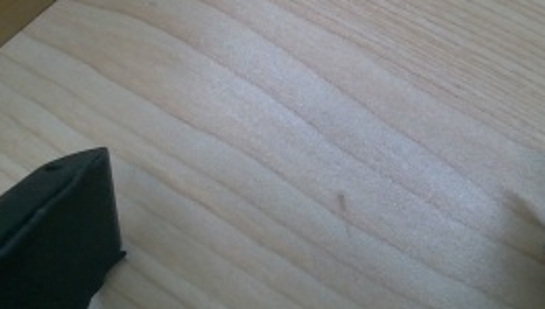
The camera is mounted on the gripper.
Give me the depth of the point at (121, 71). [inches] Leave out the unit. 4.8
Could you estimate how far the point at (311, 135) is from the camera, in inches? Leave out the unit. 4.4
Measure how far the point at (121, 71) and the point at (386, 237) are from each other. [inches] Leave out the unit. 3.1
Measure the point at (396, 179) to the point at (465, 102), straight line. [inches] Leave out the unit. 1.1
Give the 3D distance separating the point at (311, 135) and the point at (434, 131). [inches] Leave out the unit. 1.2
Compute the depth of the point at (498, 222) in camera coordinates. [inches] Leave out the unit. 4.0
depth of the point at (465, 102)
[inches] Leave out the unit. 4.4
